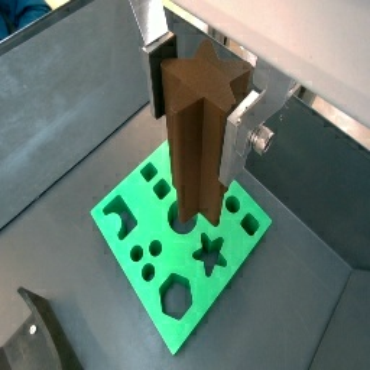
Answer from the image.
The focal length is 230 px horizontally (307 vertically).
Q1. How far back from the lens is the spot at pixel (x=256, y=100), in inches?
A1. Close to 4 inches.

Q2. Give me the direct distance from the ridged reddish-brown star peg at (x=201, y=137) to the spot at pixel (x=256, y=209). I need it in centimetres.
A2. It's about 30 centimetres.

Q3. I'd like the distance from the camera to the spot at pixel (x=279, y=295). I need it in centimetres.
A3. Estimated at 39 centimetres.

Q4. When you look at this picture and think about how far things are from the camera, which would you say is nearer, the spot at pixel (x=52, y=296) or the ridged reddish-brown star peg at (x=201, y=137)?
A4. It looks like the ridged reddish-brown star peg at (x=201, y=137) is nearer.

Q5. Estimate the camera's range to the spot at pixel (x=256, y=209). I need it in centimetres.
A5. I'd say 40 centimetres.

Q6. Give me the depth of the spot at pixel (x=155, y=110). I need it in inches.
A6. Looks like 6 inches.

